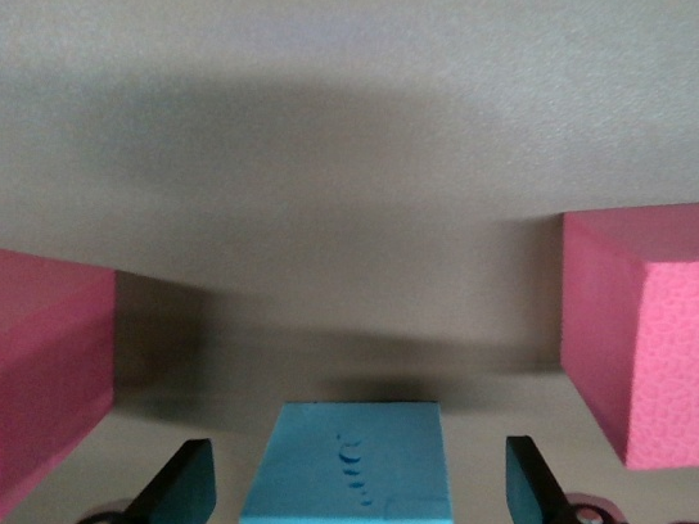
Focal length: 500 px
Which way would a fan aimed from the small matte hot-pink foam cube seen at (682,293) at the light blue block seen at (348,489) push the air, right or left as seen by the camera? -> left
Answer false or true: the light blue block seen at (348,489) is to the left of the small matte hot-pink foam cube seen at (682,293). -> true
